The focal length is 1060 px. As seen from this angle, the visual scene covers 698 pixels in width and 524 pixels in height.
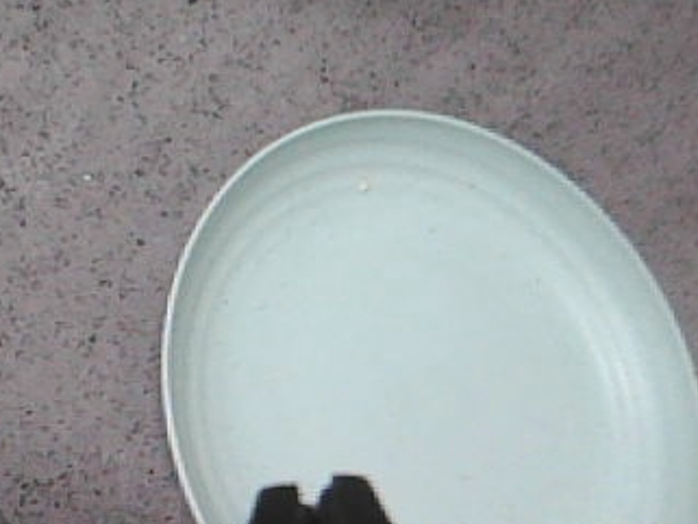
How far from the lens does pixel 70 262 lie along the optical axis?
33.1cm

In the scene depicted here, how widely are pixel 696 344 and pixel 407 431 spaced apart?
0.487 ft

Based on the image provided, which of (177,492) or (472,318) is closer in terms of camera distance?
(177,492)

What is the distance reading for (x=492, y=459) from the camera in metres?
0.369

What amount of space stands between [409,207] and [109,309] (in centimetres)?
12.0

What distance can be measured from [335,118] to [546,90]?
0.131m

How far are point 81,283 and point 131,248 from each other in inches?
0.82

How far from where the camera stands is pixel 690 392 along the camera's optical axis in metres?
0.392

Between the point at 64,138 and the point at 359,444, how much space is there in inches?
5.48

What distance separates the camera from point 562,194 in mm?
402

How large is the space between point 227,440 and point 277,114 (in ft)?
0.410

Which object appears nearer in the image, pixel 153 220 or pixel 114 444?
pixel 114 444

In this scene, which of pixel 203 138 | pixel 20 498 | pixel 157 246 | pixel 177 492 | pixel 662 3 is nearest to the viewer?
pixel 20 498

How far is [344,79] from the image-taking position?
408 millimetres

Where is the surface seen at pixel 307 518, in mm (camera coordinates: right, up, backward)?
(-4, -25, -103)

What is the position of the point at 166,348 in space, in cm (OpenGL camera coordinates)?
(-5.3, -2.5, -30.4)

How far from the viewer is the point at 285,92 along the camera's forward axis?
0.393 m

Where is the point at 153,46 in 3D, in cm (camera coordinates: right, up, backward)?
(-6.9, 7.6, -37.4)

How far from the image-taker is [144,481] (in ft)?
1.035

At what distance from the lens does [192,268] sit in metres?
0.328

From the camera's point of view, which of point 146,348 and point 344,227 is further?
point 344,227

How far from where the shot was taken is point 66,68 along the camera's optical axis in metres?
0.355

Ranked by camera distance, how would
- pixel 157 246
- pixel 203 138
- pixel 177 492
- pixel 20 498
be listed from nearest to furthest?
pixel 20 498
pixel 177 492
pixel 157 246
pixel 203 138
